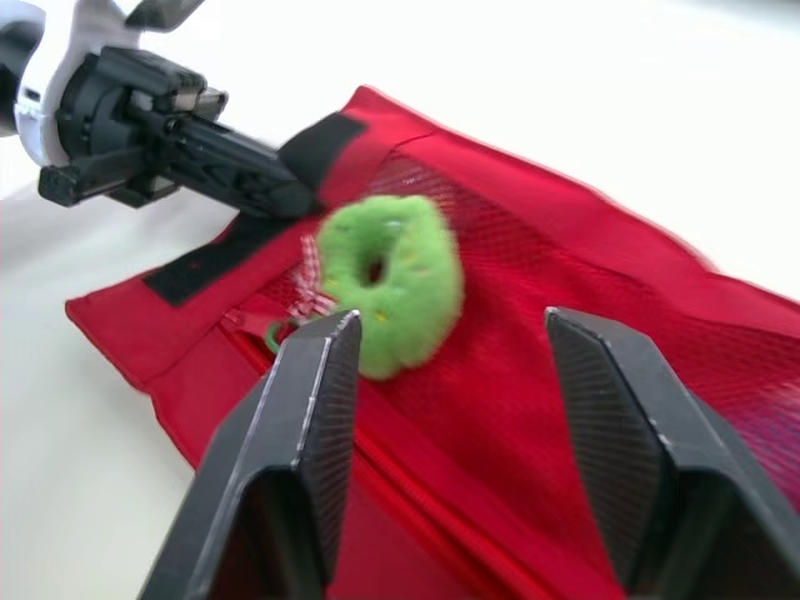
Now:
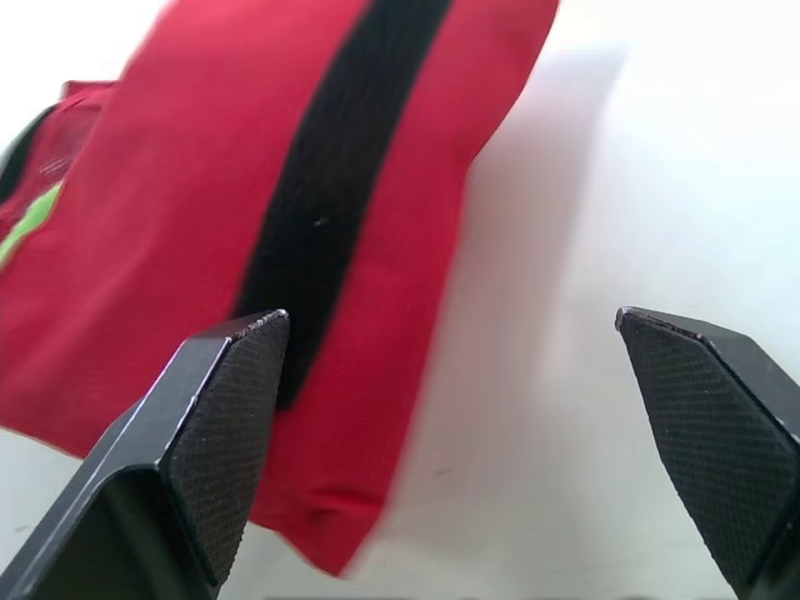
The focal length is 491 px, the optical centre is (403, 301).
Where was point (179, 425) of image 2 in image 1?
on the gripper
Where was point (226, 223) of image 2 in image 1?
hidden
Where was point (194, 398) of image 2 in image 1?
on the gripper
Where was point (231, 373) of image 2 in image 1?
on the gripper
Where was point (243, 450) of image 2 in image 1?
on the gripper
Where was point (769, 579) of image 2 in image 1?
on the gripper
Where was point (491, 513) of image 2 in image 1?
out of view
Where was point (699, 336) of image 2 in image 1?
on the gripper
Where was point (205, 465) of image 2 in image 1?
on the gripper
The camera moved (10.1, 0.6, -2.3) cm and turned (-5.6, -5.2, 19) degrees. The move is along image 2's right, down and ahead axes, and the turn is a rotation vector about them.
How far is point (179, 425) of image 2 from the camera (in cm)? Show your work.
Match in image 1: it moves with the camera, so can't triangulate
Depth by eye ≈ 6.0 cm
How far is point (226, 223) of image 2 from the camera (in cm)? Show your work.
Match in image 1: hidden, so can't triangulate
Depth by eye ≈ 11.6 cm
